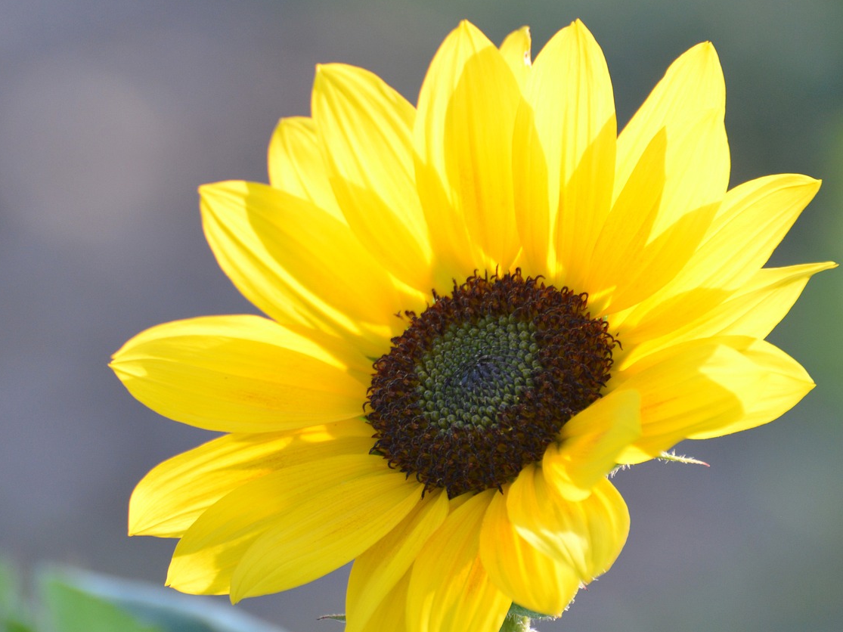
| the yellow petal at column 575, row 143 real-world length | 0.041 meters |
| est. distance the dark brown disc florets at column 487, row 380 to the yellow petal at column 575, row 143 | 0.044 meters |
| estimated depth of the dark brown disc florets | 0.257 meters |
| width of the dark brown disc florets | 0.042 meters |
